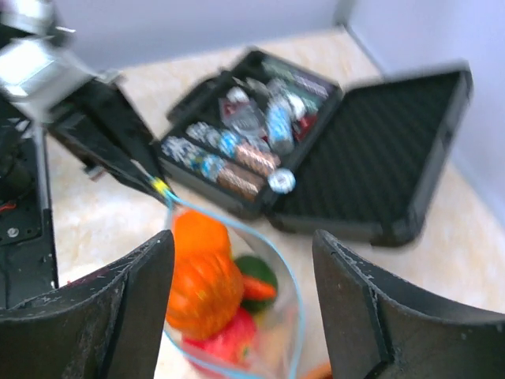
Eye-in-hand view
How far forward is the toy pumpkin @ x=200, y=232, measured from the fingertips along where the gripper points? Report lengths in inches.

4.5

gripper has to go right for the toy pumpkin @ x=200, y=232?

No.

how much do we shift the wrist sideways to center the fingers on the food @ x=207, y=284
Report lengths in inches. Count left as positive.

+1.5

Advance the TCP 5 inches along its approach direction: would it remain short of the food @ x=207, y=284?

No.

